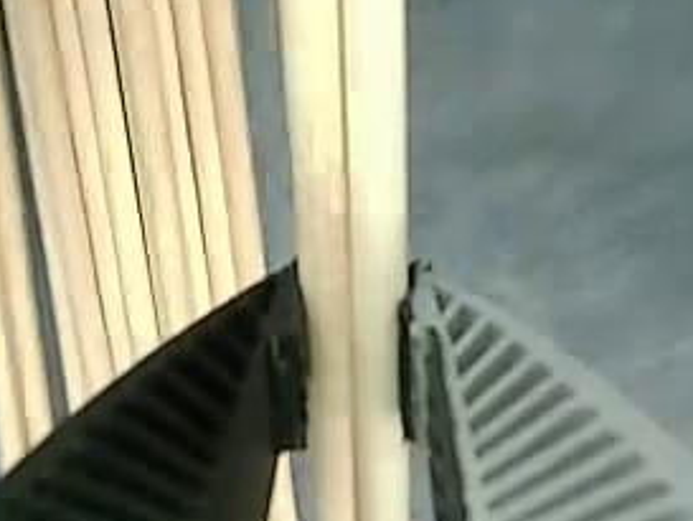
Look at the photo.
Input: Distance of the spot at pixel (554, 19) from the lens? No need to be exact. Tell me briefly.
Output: The depth of the spot at pixel (554, 19) is 21 cm.
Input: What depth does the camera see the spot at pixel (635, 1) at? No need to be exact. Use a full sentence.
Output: The camera sees the spot at pixel (635, 1) at a depth of 21 cm.
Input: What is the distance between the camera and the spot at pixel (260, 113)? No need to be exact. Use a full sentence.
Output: The spot at pixel (260, 113) appears at a camera distance of 22 cm.
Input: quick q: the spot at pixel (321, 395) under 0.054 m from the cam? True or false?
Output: false
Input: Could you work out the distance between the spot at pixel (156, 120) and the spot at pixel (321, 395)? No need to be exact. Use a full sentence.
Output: The segment joining the spot at pixel (156, 120) and the spot at pixel (321, 395) has a length of 11 cm.
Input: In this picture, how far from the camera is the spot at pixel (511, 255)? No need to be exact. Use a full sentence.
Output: The z-distance from the camera to the spot at pixel (511, 255) is 23 cm.
